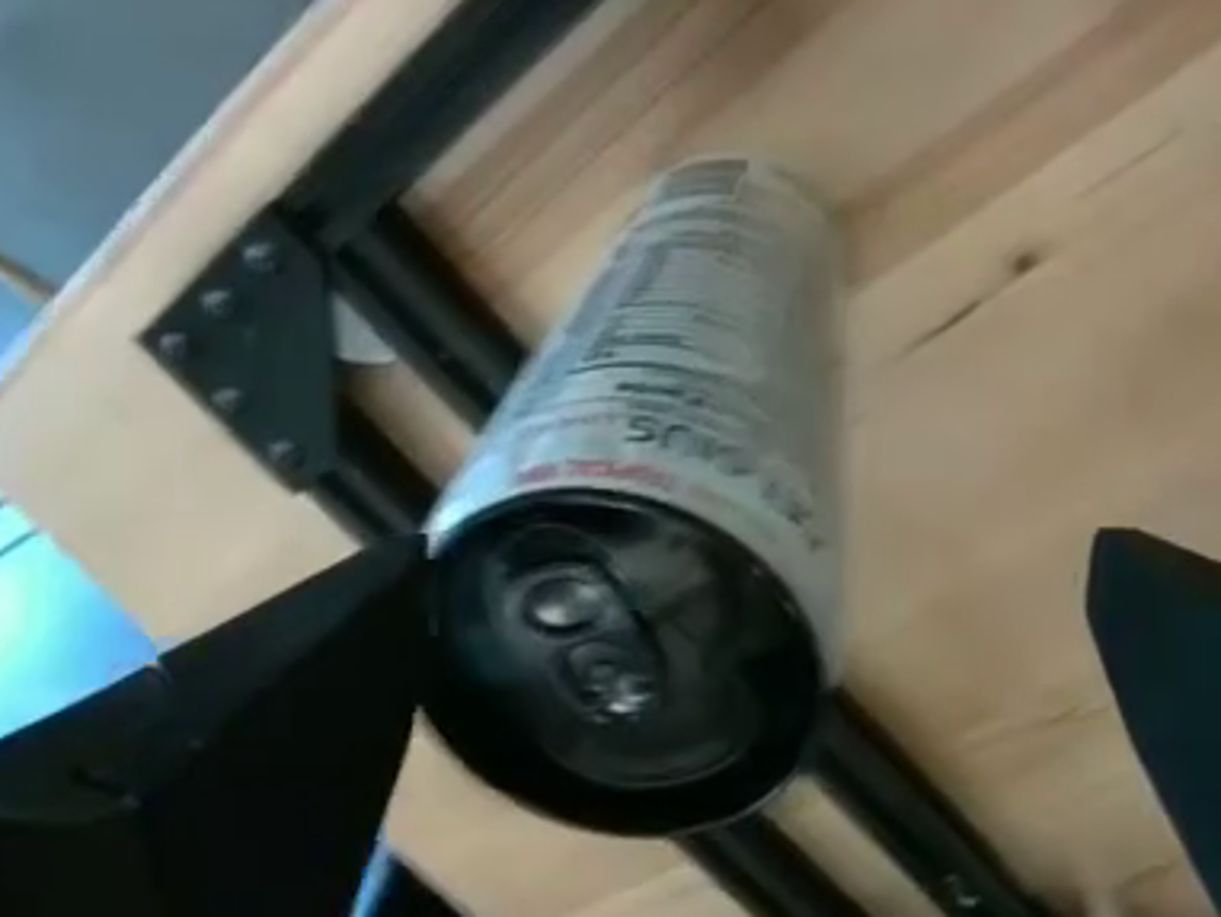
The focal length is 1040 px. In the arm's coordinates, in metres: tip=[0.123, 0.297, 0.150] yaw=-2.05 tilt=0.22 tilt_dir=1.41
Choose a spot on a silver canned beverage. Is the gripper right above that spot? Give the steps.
Silver canned beverage: pixel (637, 516)
Where the gripper would land: (778, 550)
Gap right in the image ≈ -0.015 m
Gap up in the image ≈ 0.005 m
Image right, in the arm's axes = (cos(yaw), sin(yaw)) = (cos(-2.05), sin(-2.05)) = (-0.461, -0.887)
Image up, in the arm's axes = (-sin(yaw), cos(yaw)) = (0.887, -0.461)
Move = gap right × image right + gap up × image up = -0.015 × (-0.461, -0.887) + 0.005 × (0.887, -0.461) = (0.011, 0.011) m
Target = tip + move = (0.123, 0.297) + (0.011, 0.011) = (0.134, 0.308) m
Distance to move = √(0.011² + 0.011²) = 0.016 m
Lined up (within 0.02 m)? 0.016 < 0.02, so yes
